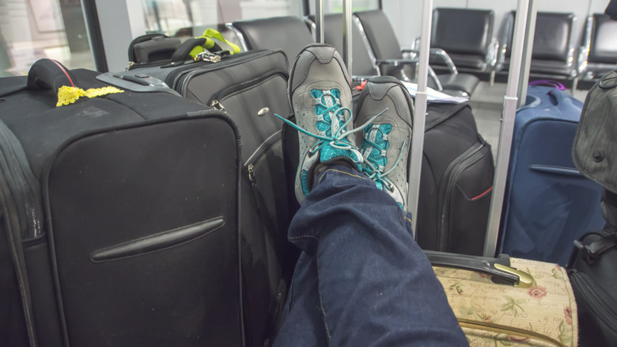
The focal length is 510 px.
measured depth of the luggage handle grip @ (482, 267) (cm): 70.0
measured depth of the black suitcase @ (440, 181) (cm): 92.7
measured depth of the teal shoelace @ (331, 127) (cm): 85.6
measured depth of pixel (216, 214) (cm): 63.4
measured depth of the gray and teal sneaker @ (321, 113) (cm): 87.3
